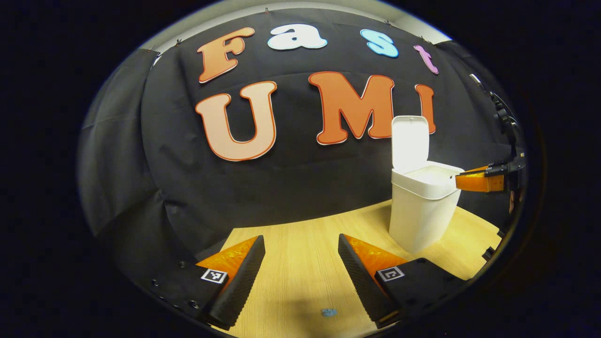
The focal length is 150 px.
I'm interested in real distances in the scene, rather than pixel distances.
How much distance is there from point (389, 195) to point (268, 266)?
582mm

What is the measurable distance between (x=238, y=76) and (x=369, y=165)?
0.61 m

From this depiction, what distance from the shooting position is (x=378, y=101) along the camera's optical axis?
44.4 centimetres

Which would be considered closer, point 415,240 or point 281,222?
point 415,240

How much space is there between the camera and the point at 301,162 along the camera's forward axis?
1.656 feet

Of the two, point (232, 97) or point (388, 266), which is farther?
point (232, 97)

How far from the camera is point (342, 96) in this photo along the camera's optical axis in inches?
17.16

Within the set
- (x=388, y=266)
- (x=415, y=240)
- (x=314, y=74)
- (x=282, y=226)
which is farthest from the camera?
(x=282, y=226)

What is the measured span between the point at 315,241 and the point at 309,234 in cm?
4.8

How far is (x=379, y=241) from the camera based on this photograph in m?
0.39

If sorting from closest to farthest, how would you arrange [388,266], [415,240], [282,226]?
[388,266] < [415,240] < [282,226]

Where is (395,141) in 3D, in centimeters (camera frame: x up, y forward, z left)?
(10.8, 37.3, -28.3)

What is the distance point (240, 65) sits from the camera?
0.38 metres

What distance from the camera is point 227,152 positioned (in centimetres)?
47.4

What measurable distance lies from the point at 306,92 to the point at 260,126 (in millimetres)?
200

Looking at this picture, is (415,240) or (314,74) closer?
(415,240)

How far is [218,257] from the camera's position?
0.09 meters

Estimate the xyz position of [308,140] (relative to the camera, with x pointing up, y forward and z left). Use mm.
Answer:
(121, 483, -29)

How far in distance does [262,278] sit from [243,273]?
383mm

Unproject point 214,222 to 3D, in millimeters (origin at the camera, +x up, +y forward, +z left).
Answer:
(-244, 541, 370)

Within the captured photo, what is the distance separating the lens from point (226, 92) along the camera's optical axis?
0.41m

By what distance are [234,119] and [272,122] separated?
13.5 centimetres

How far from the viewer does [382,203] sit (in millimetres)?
587
